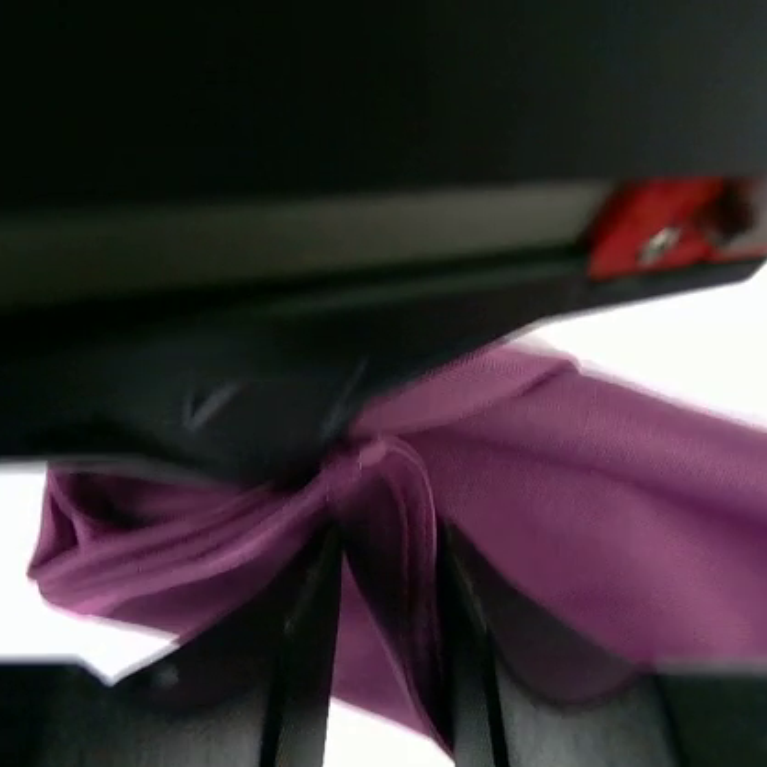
Question: How far does the cloth @ column 687, row 536 sit from the gripper fingertips? Roughly is fine. Tell me briefly.
Answer: 6 cm from the fingertips.

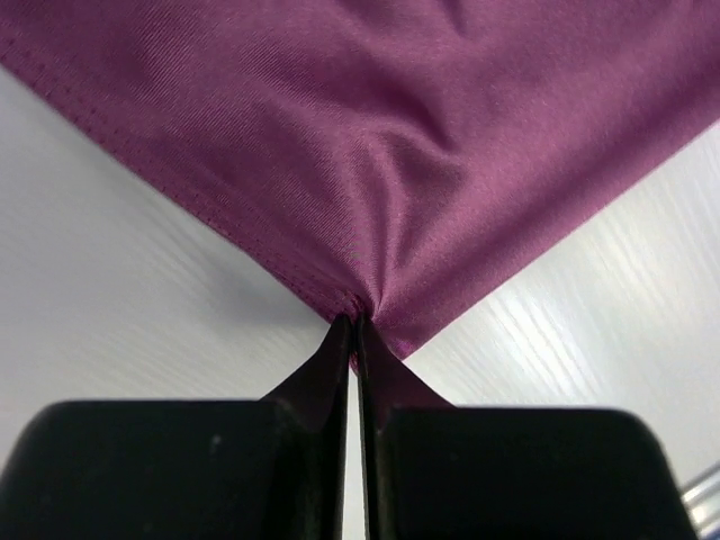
Question: How far does the cloth @ column 396, row 151 sit from the gripper fingertips? Roughly is fine. Tell me briefly.
Answer: 6 cm from the fingertips.

